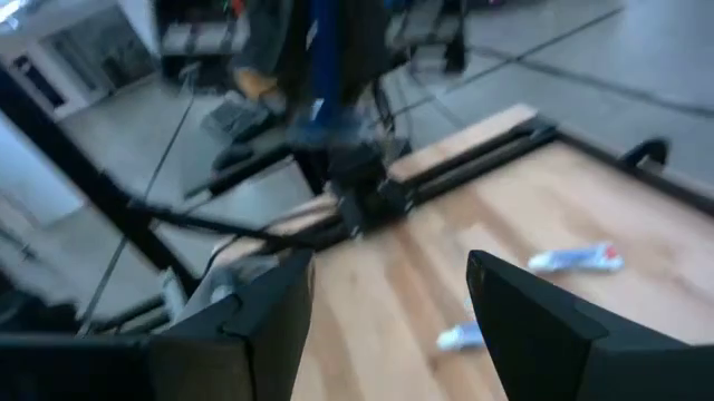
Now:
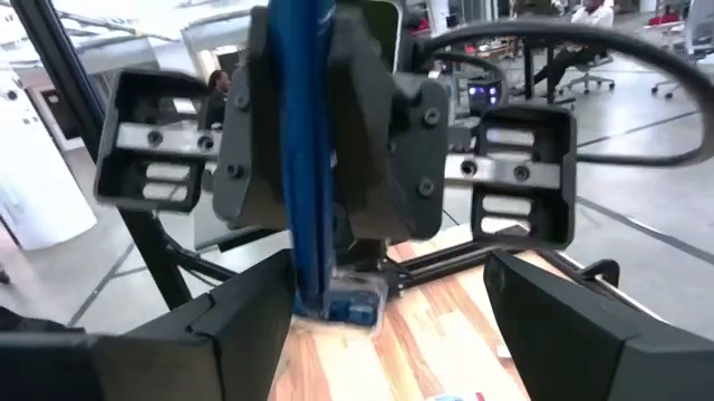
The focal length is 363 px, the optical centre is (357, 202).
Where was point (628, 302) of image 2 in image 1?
[684, 184]
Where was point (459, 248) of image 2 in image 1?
[470, 154]
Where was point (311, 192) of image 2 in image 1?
moved
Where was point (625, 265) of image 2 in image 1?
hidden
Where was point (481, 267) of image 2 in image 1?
[499, 171]
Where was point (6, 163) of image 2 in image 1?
out of view
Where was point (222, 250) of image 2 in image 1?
[215, 192]
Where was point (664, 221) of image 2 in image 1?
[692, 91]
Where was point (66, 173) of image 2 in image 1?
hidden
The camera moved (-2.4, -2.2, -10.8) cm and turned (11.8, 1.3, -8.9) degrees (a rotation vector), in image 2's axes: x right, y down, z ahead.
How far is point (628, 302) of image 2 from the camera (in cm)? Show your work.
Same point in image 1: (684, 184)
Lens distortion: small
Without the rotation = (684, 184) rotated by (-11.8, -1.3, 8.9) degrees = (670, 309)
Parallax in x = 670 − 628 = 42 px
Pixels from centre = 670 − 357 = 313 px
Depth = (focal length × move right − pixels from centre × move ahead) ÷ parallax = (363 × (-2.4) − 313 × (-10.8)) ÷ 42 = (-871.2 − (-3380.4)) ÷ 42 = 2509.2 ÷ 42 = 59.7 cm
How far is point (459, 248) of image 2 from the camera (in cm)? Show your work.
Same point in image 1: (470, 154)
Lens distortion: small
Without the rotation = (470, 154) rotated by (-11.8, -1.3, 8.9) degrees = (461, 246)
Parallax in x = 461 − 459 = 2 px, too small to triangulate
Depth by eye ≈ 83.8 cm
